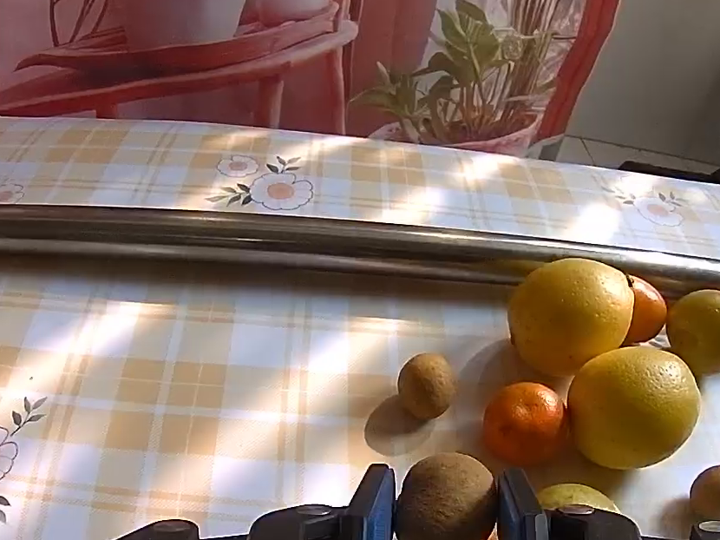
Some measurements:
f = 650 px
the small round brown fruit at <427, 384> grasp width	2.5 cm
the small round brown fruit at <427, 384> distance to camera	27.4 cm
